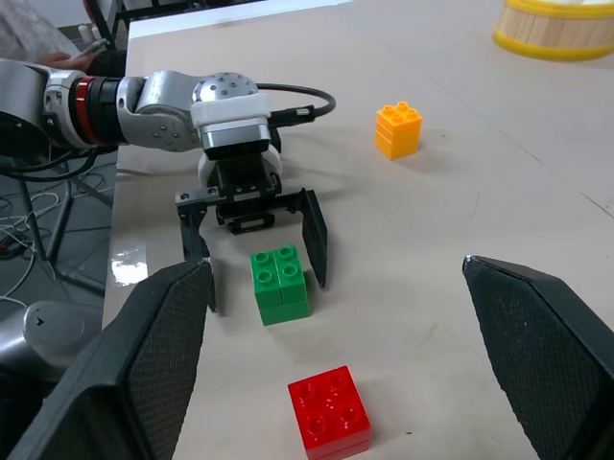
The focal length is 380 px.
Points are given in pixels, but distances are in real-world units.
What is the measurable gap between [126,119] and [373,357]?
0.832 feet

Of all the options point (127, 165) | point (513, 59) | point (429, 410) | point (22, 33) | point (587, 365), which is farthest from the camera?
point (22, 33)

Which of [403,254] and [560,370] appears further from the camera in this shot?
[403,254]

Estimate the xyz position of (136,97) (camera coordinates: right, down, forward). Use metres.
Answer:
(-0.132, -0.106, 0.302)

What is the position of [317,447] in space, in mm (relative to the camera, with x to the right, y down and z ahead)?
(6, 92, 161)

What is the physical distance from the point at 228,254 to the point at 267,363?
0.097 metres

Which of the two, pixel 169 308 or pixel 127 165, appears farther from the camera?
pixel 127 165

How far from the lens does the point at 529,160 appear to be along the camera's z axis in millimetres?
344

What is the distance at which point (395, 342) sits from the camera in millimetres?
231

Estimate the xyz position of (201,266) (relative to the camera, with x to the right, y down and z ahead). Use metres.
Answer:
(-0.024, 0.009, 0.093)

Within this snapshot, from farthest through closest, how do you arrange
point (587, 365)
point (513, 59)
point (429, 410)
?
1. point (513, 59)
2. point (429, 410)
3. point (587, 365)

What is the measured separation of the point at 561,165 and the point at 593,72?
8.79 inches

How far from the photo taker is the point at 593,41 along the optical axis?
481 mm

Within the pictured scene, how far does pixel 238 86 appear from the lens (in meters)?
0.285

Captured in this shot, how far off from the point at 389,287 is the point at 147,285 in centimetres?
20.5

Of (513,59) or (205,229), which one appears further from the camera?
(513,59)

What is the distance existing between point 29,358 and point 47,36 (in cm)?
106.3

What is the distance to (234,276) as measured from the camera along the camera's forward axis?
27.9cm

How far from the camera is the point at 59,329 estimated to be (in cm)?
38.8

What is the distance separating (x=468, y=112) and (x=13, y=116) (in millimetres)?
417

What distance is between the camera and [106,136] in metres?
0.310

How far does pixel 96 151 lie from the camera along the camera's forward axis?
343 millimetres

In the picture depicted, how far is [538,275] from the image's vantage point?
78 mm
